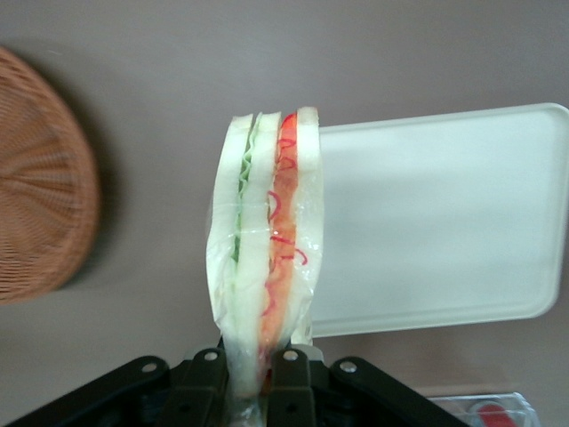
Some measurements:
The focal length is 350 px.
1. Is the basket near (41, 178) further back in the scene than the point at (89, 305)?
No.
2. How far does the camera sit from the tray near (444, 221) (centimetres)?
~41.8 cm.
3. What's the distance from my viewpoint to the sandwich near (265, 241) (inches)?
~5.2 in.
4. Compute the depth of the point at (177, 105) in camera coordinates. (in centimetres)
~38.5 cm.
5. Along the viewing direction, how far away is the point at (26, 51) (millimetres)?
~369 mm.
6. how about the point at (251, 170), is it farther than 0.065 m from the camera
Yes.
